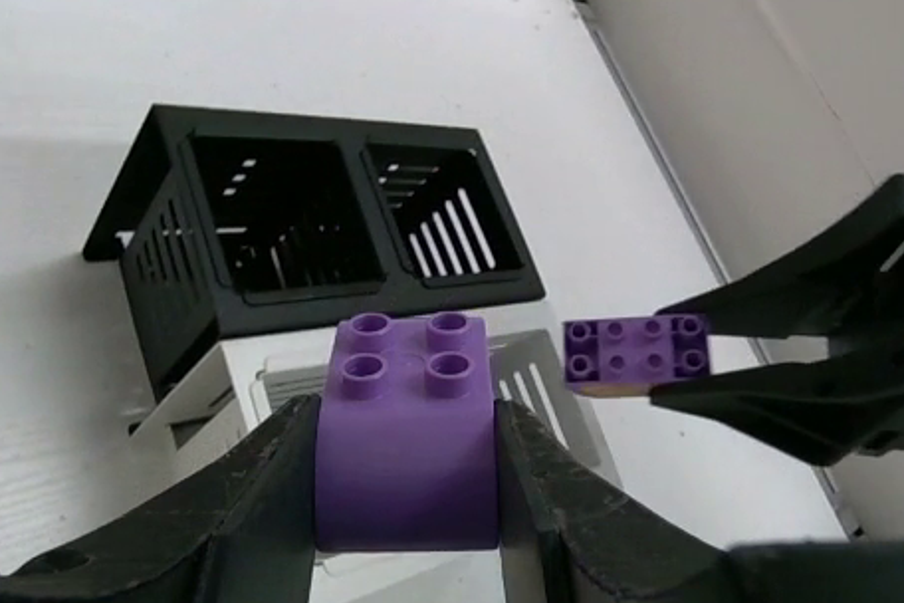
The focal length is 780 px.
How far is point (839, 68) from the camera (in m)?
0.76
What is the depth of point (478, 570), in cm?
47.7
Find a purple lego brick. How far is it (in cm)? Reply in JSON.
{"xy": [405, 447], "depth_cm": 13.3}
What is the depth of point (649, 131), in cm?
88.8
